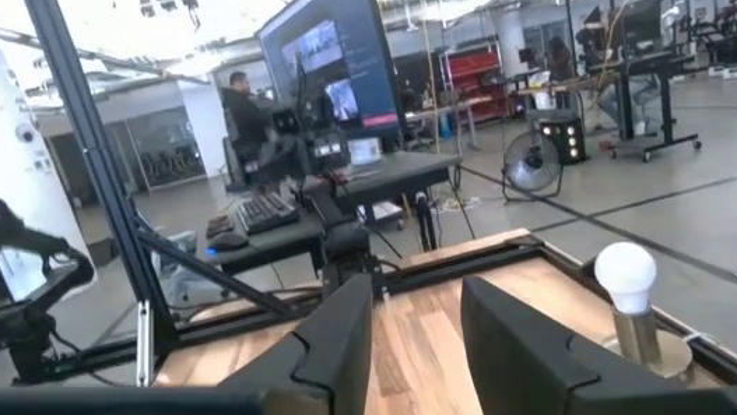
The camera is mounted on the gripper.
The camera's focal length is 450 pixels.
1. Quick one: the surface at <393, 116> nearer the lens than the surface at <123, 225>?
No
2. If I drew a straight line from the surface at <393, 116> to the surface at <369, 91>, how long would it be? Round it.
Close to 9 cm.
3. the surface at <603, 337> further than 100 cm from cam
No
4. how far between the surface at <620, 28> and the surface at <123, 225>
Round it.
Just about 448 cm.
